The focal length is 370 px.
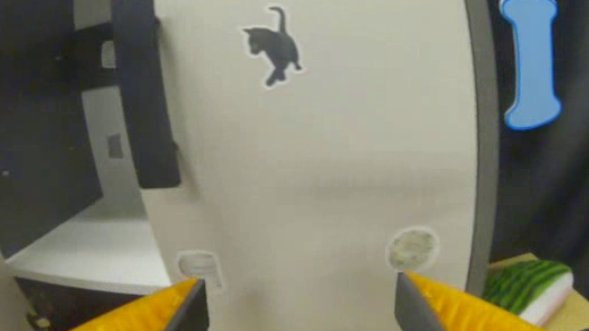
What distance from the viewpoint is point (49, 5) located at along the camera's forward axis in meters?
0.402

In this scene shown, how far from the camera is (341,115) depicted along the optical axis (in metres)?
0.227

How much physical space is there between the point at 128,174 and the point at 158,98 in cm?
39.0

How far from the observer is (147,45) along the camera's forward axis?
0.183 m

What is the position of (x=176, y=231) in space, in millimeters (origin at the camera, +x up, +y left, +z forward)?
(-59, 90, 262)

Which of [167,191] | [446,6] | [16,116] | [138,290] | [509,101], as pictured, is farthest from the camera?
[509,101]

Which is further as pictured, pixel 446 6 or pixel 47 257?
pixel 47 257

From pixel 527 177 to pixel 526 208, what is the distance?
76 mm

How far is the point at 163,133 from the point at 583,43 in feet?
2.461

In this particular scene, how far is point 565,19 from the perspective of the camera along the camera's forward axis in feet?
1.602

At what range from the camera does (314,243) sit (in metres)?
0.259

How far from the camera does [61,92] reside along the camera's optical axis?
0.447 meters

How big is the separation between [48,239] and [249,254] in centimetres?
29.1

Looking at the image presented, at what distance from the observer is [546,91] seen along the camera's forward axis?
0.539 metres

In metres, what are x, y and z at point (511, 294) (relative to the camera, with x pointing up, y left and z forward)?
(-0.219, -0.309, 0.422)

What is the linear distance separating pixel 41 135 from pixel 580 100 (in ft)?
3.028

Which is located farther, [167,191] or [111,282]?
[111,282]

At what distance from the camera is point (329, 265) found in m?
0.265

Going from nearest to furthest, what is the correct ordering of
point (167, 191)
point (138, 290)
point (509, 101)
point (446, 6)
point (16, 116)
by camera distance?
point (446, 6) → point (167, 191) → point (138, 290) → point (16, 116) → point (509, 101)

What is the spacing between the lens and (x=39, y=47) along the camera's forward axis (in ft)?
1.282

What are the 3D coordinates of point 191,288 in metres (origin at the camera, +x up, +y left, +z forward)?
(-0.060, 0.043, 0.140)

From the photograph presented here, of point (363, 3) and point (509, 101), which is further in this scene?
point (509, 101)

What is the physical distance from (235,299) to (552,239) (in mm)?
713
